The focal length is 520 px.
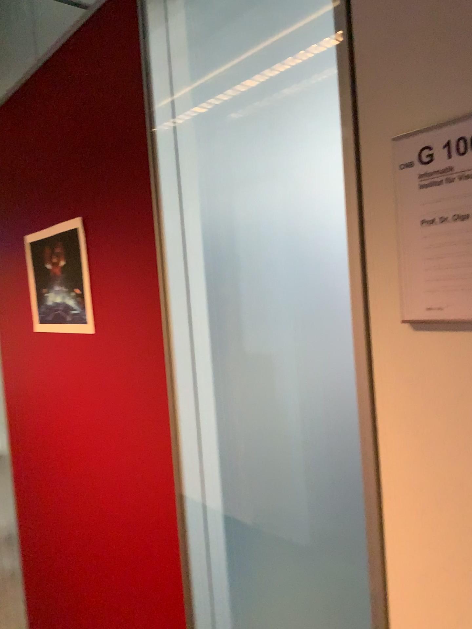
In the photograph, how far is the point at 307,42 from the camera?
83cm

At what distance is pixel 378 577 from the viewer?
660 millimetres

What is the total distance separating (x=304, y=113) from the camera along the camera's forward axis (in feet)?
2.49

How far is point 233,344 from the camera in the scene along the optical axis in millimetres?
1046

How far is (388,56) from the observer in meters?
0.60

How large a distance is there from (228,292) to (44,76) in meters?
0.83

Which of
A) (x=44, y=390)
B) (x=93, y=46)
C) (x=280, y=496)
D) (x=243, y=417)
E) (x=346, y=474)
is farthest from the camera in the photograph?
(x=44, y=390)

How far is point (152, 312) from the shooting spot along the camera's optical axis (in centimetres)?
105

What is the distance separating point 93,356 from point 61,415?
298 mm

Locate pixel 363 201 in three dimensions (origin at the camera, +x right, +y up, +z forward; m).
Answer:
(0.16, 0.13, 0.64)

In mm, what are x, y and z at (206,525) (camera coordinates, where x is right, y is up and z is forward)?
(-57, -440, 1055)

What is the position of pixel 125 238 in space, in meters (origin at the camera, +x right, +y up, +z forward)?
(-0.23, 0.15, 1.10)

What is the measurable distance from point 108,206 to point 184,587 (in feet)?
2.62

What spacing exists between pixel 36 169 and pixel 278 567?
118 centimetres

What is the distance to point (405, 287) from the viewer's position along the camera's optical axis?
1.98 ft

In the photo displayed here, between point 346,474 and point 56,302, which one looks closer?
point 346,474

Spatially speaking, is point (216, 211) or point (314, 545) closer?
point (314, 545)

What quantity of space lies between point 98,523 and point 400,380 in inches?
39.2

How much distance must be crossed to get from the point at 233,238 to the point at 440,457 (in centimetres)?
58

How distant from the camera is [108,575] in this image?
4.24 feet

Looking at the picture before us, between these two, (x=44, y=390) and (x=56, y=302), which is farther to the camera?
(x=44, y=390)

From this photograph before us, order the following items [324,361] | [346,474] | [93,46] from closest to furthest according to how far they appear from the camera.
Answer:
[346,474], [324,361], [93,46]

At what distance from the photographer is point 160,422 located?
105 centimetres
